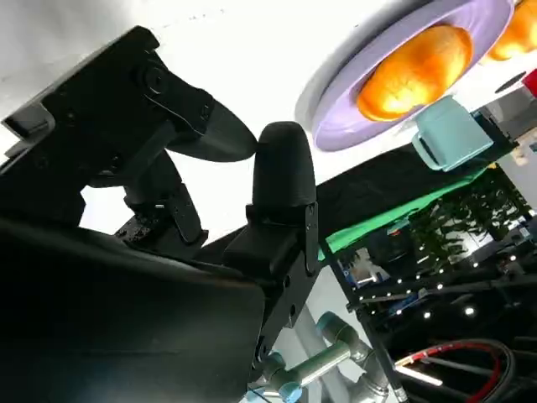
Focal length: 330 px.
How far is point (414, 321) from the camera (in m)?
4.78
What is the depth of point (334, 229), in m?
0.91
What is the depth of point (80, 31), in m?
0.13
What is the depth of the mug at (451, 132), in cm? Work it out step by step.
True span ≈ 9.3 cm
Endpoints: (418, 155), (473, 117)
Span in pixels = √((473 - 418)² + (155 - 117)²) = 67 px
Depth = focal length × true span / span in pixels = 330 × 9.3 / 67 = 45.8 cm
